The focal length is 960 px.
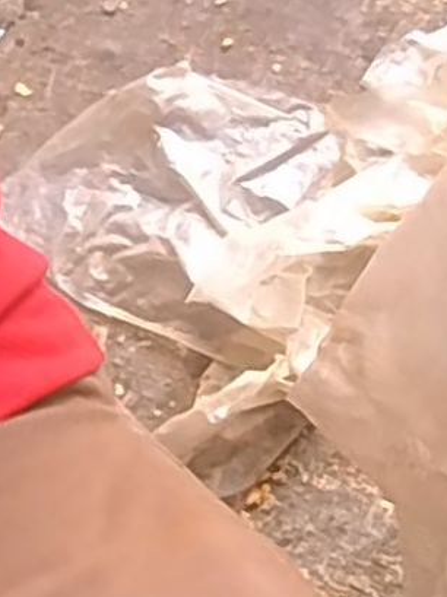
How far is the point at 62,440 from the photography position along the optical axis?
32.8 centimetres

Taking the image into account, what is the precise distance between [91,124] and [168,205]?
0.11 metres

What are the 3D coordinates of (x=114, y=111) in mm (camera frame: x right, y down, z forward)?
(-100, -175, 903)

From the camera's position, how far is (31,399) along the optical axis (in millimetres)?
333

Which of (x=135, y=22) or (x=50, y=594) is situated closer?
(x=50, y=594)

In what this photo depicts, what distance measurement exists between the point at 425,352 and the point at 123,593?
161mm

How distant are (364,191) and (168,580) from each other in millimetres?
570

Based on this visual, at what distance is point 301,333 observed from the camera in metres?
0.76

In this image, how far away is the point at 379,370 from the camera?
403 millimetres

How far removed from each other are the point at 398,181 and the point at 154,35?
332 millimetres

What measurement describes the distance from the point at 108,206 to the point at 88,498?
60.2 centimetres

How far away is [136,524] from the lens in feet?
0.99

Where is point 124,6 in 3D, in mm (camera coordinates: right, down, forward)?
(-102, -307, 1006)

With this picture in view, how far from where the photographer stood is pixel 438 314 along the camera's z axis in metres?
0.38

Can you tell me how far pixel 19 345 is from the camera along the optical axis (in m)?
0.34

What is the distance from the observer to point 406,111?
2.706ft

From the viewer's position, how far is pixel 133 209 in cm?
88.6

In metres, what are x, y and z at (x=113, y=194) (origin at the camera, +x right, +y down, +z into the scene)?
(-0.100, -0.097, 0.898)

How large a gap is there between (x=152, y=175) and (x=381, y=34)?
0.904ft
